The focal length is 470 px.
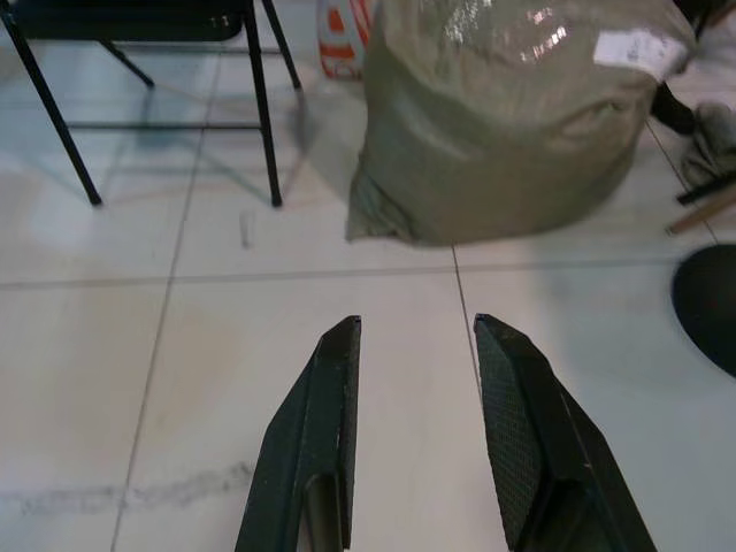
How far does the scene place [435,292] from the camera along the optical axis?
870 millimetres

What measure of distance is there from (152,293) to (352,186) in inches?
17.62

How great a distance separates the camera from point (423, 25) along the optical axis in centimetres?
76.2

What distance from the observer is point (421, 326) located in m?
0.833

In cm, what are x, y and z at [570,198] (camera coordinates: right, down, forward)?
(35.9, -12.8, 83.0)

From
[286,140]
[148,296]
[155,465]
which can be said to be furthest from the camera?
[286,140]

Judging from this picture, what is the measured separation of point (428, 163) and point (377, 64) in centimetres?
19.2

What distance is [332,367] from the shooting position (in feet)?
0.274

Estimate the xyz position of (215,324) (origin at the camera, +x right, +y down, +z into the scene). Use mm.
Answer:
(-277, 98, 837)

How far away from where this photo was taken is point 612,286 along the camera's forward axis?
2.881 feet

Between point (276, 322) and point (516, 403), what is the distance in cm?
78.6

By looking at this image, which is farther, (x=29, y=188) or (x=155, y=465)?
(x=29, y=188)

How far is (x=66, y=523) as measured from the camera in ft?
2.198

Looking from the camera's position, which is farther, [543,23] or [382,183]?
[382,183]

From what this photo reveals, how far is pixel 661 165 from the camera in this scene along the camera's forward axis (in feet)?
3.453

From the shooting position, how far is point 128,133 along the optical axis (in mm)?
1088

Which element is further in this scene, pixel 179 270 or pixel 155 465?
pixel 179 270

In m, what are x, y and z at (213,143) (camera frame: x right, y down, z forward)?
(-0.361, -0.293, 1.072)

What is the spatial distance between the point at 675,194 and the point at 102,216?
1215 mm

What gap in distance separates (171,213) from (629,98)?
2.804 feet

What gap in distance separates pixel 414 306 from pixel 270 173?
382 mm

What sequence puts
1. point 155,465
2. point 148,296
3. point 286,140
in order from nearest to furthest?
1. point 155,465
2. point 148,296
3. point 286,140

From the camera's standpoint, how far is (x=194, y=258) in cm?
90.8
